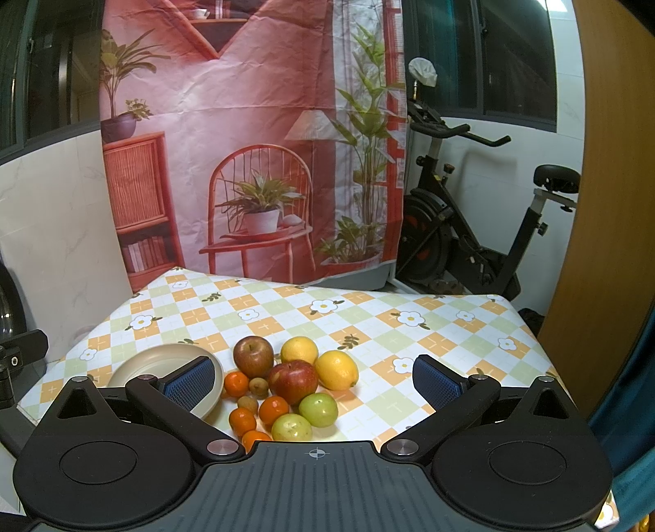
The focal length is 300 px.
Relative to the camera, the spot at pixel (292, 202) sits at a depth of 114 cm.
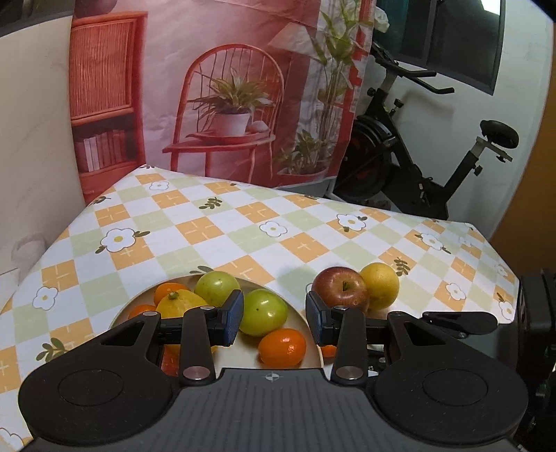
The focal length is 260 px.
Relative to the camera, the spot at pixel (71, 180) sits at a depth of 77 cm.
